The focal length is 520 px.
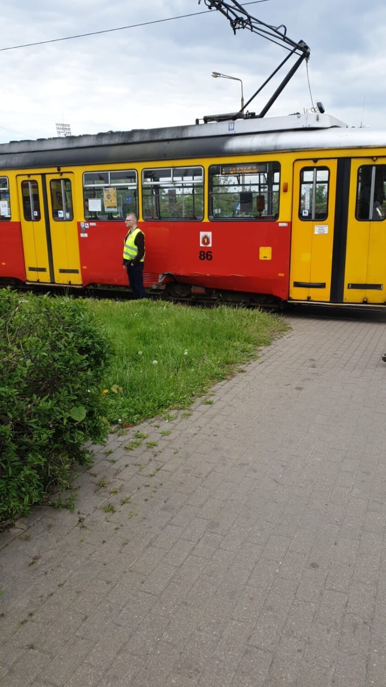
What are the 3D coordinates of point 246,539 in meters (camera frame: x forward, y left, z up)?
(3.16, -0.33, -1.20)

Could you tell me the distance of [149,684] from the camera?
7.18 feet

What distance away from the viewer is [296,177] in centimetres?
910

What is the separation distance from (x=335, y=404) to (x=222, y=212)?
18.1 ft

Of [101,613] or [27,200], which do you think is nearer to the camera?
[101,613]

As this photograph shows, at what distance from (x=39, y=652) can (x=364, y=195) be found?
8320mm

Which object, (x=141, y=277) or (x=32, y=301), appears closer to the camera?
(x=32, y=301)

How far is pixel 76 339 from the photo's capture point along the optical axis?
3559 mm

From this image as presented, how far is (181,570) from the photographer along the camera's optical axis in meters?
2.88

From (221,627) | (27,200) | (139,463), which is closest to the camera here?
(221,627)

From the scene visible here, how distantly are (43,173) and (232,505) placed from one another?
10.5m

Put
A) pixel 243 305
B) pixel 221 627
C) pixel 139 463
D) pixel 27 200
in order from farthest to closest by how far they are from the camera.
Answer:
pixel 27 200 > pixel 243 305 > pixel 139 463 > pixel 221 627

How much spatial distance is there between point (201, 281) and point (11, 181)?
18.8ft

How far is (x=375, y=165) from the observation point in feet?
28.2

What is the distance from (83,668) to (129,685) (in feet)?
0.76

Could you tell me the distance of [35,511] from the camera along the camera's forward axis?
11.3 feet

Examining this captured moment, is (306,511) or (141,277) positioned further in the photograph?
(141,277)

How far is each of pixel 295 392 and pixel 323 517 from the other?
8.03ft

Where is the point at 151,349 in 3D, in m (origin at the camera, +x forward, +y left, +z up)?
(6.85, 0.55, -0.08)

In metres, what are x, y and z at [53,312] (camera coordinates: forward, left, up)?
(3.67, 0.99, 0.22)

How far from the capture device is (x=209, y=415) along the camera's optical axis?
16.8ft

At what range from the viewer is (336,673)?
2229mm

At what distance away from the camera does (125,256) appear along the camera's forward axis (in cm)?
1037
